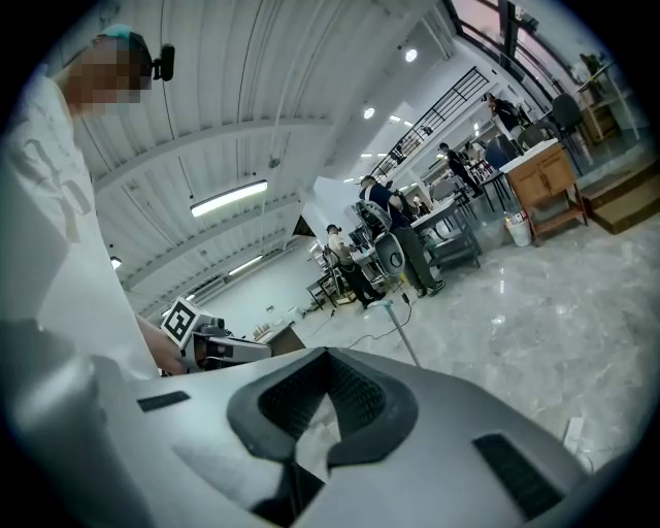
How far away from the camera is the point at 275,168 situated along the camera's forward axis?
7.266ft

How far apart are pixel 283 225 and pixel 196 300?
336.7 cm

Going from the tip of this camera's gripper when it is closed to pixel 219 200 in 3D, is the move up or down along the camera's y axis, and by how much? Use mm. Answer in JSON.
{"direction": "up", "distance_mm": 1000}

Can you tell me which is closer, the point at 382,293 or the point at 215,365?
the point at 215,365

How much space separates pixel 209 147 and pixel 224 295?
380.0cm

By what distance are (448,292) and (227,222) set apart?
361.8 cm

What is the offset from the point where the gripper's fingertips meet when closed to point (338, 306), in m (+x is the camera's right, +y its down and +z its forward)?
(0.262, 0.820, 3.526)

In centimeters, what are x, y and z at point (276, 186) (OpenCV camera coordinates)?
(-96.1, -158.3, 261.6)

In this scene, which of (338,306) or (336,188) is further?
(336,188)

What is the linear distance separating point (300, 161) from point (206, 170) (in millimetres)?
1520

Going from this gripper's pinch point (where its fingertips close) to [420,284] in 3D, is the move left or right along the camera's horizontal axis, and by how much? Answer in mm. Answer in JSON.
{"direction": "right", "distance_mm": 1089}

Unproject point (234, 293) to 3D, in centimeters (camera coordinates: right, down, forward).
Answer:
(-268.2, 66.1, 402.7)

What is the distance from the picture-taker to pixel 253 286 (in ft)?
13.694

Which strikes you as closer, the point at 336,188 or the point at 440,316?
the point at 440,316

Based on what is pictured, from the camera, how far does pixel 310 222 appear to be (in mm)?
3693

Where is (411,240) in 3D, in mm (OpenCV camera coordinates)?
(881, -311, 1494)

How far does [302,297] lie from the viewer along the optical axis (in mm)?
4419

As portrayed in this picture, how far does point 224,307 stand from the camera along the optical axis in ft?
12.791

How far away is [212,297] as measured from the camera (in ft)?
12.584

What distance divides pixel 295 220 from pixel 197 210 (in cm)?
259.3

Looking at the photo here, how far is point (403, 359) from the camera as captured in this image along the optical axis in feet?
3.418

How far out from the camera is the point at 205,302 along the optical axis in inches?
147.55

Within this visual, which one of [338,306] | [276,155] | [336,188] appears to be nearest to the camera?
[276,155]

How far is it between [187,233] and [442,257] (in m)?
4.095

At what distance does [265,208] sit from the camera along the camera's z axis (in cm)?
291.6

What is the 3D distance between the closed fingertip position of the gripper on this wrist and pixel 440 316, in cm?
151.6

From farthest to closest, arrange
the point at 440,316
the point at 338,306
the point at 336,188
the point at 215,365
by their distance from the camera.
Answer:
the point at 336,188, the point at 338,306, the point at 440,316, the point at 215,365
